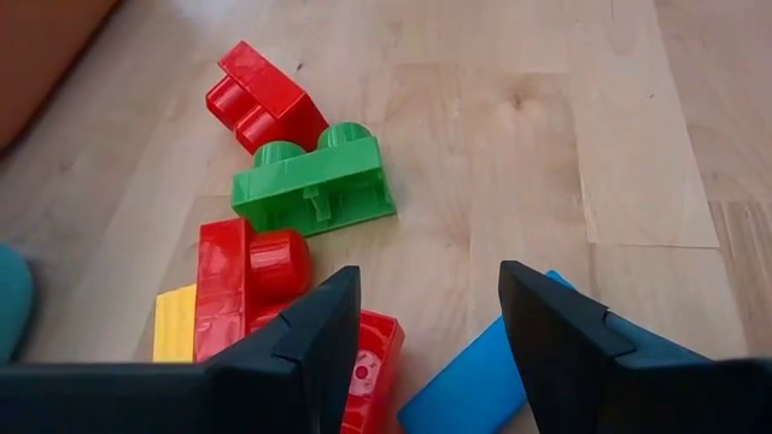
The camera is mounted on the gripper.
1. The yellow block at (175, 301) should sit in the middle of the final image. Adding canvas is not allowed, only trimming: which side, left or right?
Right.
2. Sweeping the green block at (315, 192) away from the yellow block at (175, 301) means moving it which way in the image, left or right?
Right.
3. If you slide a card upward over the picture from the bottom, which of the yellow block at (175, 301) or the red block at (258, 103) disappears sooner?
The yellow block.
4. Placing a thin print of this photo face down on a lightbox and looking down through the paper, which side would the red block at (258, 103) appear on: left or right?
Right.
